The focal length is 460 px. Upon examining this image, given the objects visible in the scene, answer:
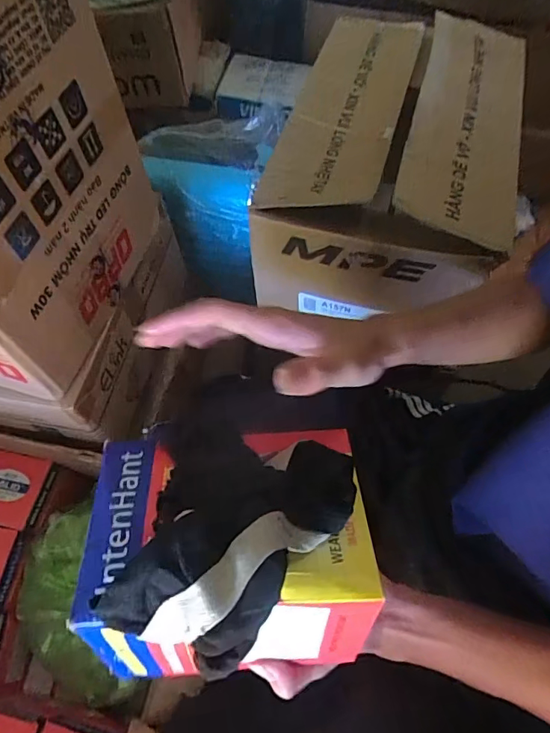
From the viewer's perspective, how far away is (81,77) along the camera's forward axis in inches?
18.75

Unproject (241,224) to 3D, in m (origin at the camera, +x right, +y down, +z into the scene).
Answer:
(-0.067, -0.284, 0.924)

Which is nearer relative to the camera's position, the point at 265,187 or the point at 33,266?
the point at 33,266

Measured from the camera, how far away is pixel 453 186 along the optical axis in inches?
21.63

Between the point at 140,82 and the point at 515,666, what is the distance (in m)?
1.49

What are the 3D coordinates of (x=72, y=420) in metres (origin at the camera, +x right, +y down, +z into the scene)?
(-0.263, 0.070, 0.602)

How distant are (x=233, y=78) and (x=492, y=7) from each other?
2.513 feet

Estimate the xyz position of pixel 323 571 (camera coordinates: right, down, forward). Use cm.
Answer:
(2.7, 11.5, 26.0)

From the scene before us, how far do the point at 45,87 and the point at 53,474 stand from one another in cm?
64.4

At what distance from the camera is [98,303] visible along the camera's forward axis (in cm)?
60.6

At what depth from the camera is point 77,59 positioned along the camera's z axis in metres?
0.47

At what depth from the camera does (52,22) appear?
0.43 m

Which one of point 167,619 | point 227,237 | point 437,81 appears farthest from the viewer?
point 227,237

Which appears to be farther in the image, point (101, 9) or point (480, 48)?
point (101, 9)

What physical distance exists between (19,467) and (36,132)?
59.4 centimetres

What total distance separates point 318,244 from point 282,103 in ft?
3.31

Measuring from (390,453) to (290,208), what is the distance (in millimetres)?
315

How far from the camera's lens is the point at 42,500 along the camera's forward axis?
2.674 feet

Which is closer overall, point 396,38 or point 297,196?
point 297,196

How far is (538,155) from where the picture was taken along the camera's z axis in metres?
1.35

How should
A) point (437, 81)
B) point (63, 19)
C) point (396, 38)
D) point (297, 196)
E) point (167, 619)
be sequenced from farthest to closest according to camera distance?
point (396, 38)
point (437, 81)
point (297, 196)
point (63, 19)
point (167, 619)

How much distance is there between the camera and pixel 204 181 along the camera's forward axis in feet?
2.93

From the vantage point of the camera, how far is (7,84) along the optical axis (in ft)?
1.31
